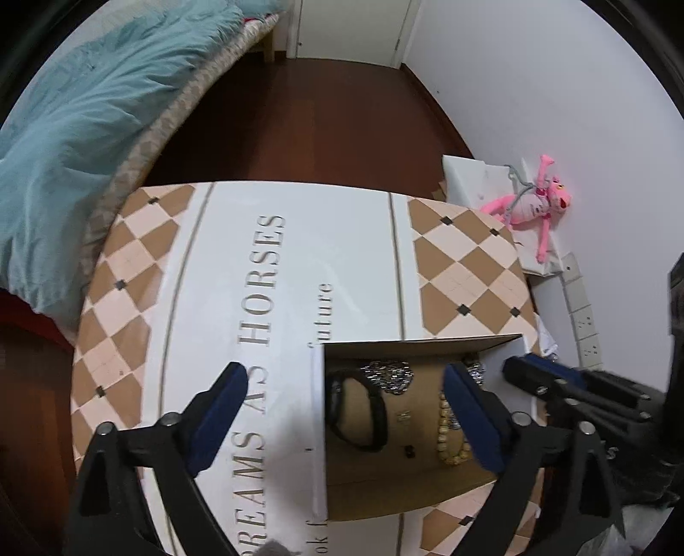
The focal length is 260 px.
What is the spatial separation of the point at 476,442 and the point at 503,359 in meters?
0.165

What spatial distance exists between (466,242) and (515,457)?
297 mm

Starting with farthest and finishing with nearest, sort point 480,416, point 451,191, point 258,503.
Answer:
point 451,191
point 258,503
point 480,416

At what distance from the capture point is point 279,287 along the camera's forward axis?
0.244 metres

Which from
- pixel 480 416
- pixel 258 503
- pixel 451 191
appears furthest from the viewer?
pixel 451 191

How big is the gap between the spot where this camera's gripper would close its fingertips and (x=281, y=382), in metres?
0.106

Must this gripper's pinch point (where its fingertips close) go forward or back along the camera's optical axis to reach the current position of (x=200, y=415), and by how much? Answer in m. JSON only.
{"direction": "back", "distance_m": 0.058}

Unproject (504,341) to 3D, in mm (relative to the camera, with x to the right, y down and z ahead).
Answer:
(145, 46, 203)

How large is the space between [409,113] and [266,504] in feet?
5.560

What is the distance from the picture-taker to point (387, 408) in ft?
0.700

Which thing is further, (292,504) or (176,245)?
(176,245)

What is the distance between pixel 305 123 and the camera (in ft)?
3.432

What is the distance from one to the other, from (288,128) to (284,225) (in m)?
1.012

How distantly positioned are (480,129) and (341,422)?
4.184ft

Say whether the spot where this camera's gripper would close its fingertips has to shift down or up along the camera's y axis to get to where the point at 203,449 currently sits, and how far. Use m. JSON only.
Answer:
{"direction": "down", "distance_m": 0.017}

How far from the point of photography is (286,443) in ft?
0.625

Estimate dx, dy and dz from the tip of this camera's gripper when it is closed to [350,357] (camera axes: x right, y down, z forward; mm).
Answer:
(6, 19, 75)

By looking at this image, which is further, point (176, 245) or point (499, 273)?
point (499, 273)

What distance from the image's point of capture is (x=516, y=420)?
0.065 meters

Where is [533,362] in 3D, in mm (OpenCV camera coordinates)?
(124, 47, 134)

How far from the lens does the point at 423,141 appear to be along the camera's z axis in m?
1.137

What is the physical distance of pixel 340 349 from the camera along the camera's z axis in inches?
6.97

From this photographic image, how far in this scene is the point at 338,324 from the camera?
23.9 cm

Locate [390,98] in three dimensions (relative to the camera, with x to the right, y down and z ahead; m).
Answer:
(0.293, -1.197, 1.298)

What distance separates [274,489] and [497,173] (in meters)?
1.014

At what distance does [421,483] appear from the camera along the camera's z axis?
6.62 inches

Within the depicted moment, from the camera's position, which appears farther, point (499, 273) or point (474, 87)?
point (474, 87)
